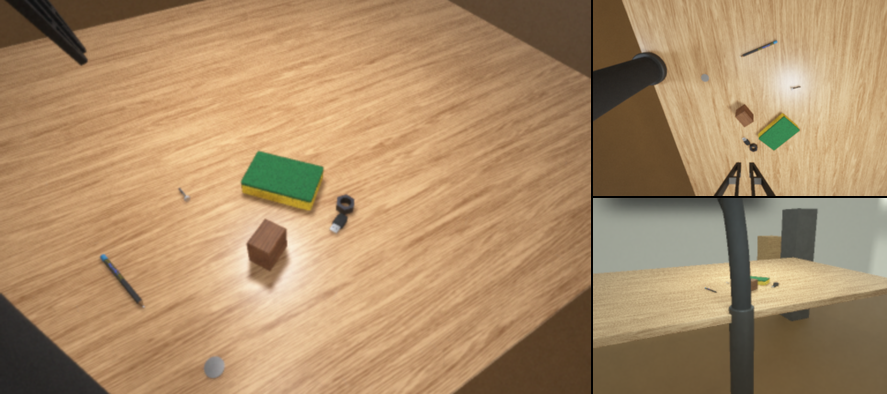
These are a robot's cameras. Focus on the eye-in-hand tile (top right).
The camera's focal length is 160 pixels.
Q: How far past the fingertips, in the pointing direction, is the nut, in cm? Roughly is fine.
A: 37 cm
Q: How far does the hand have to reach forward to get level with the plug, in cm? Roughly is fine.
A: 36 cm
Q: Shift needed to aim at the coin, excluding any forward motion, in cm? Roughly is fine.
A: Left 12 cm, then up 10 cm
